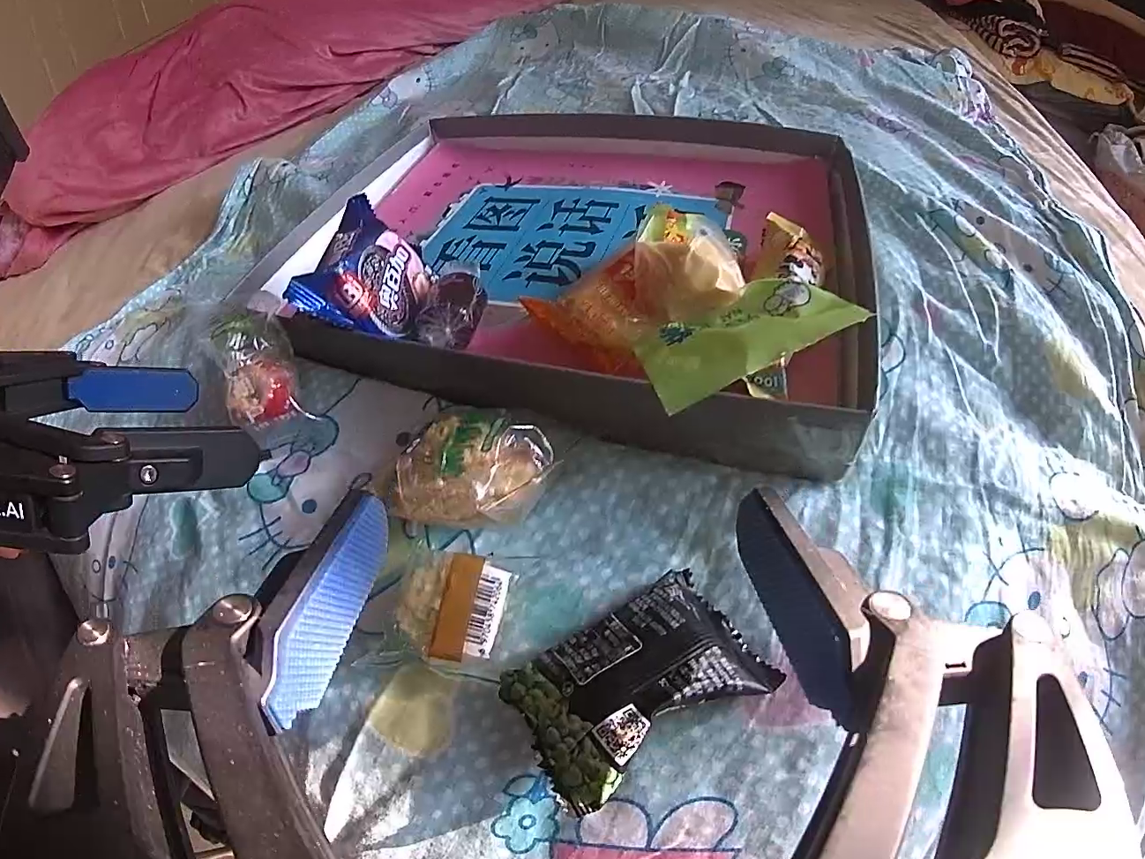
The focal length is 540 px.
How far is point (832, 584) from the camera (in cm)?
7.7
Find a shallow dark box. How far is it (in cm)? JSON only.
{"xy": [572, 391], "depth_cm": 18.6}
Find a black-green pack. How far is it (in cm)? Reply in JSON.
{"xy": [624, 682], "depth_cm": 12.4}
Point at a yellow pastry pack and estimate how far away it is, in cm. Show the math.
Position in the image: (470, 466)
Edges: (395, 463), (547, 474)
Size in the image = sqrt((547 - 395)**2 + (474 - 463)**2) = 152 px
Real size ~ 5.0 cm
Distance from the camera = focal length * real size / size in the image = 540 * 5.0 / 152 = 17.8 cm
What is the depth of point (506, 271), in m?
0.275
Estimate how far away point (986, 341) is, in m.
0.197
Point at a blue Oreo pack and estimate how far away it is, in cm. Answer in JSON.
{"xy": [377, 281], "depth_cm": 22.3}
